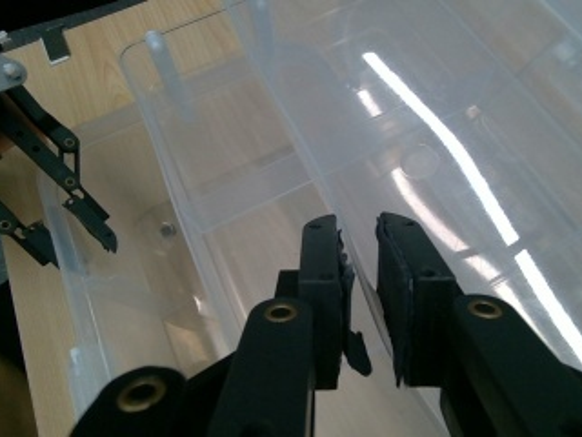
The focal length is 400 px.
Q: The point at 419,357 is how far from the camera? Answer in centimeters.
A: Roughly 7.6 cm from the viewpoint.
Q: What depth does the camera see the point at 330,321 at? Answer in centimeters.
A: Close to 7.6 cm.
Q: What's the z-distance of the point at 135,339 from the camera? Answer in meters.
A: Roughly 0.300 m from the viewpoint.
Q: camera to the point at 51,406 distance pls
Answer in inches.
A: I'd estimate 11.4 in.
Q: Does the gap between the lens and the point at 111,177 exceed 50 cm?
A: no
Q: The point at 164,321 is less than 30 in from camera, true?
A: yes
